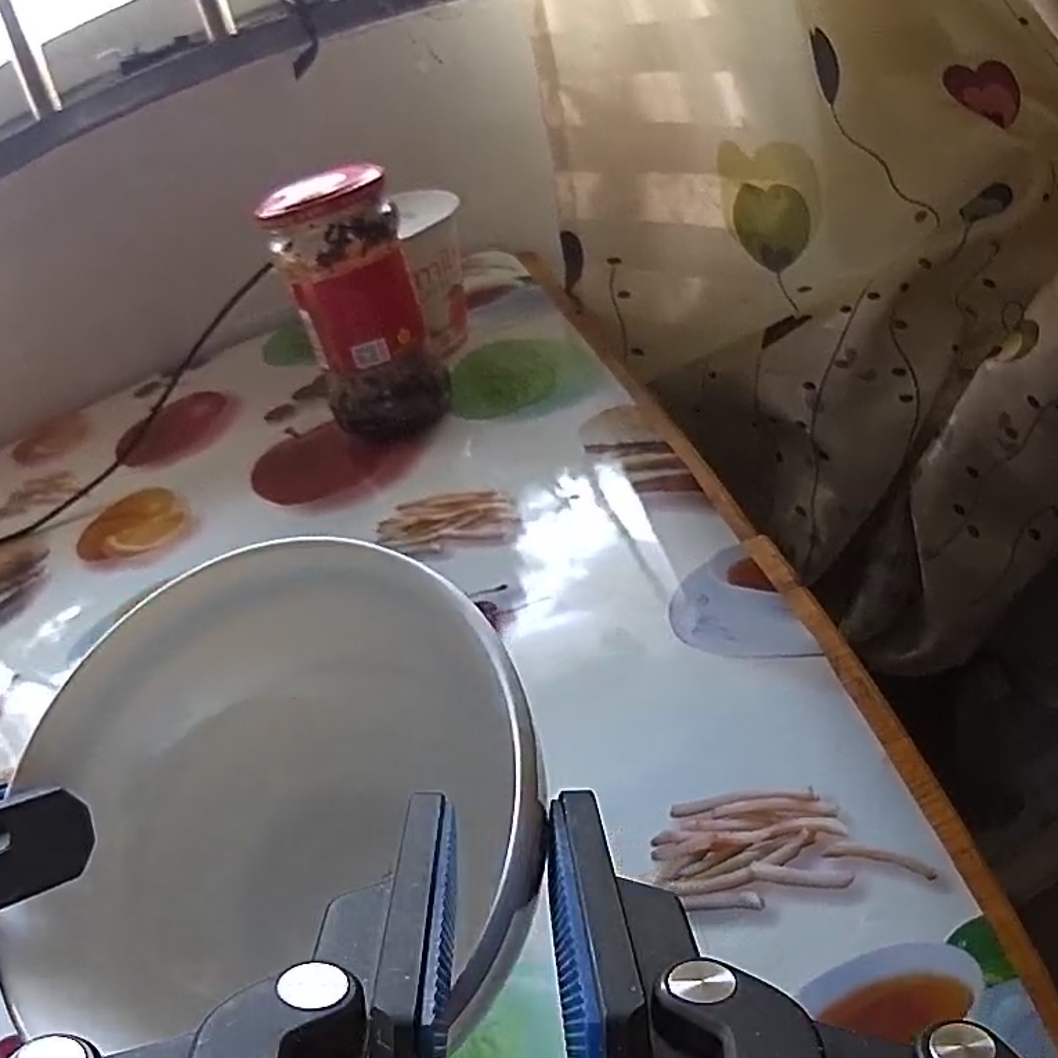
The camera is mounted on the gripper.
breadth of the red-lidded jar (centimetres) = 5.6
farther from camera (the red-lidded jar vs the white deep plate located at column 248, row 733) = red-lidded jar
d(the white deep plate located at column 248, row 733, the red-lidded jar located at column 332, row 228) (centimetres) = 28.0
